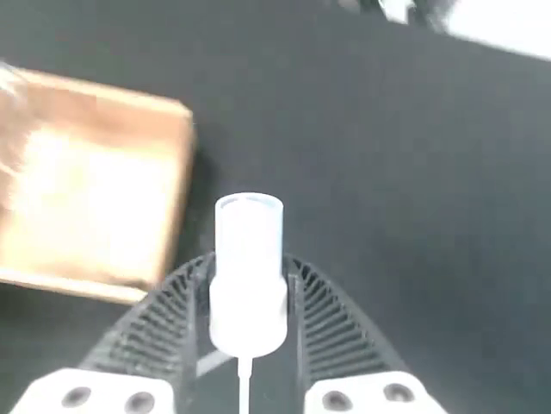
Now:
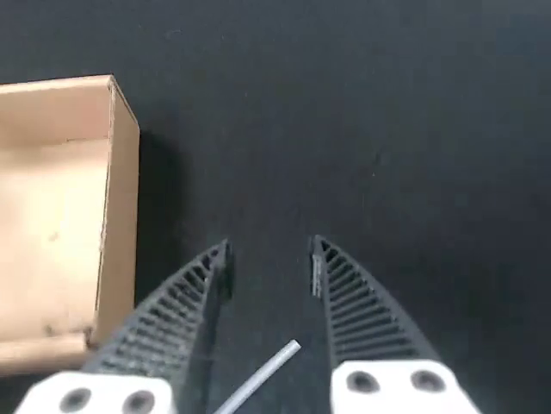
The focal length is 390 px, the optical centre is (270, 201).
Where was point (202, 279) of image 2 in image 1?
on the gripper
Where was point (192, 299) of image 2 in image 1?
on the gripper
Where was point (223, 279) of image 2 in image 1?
on the gripper
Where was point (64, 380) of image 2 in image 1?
on the gripper
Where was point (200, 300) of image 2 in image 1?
on the gripper
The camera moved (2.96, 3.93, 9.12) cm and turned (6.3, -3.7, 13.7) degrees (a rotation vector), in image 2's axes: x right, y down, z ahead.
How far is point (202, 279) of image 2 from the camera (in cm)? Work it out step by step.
Match in image 1: it moves with the camera, so can't triangulate
Depth ≈ 11.4 cm
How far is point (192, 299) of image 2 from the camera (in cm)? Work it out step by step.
Match in image 1: it moves with the camera, so can't triangulate
Depth ≈ 10.6 cm
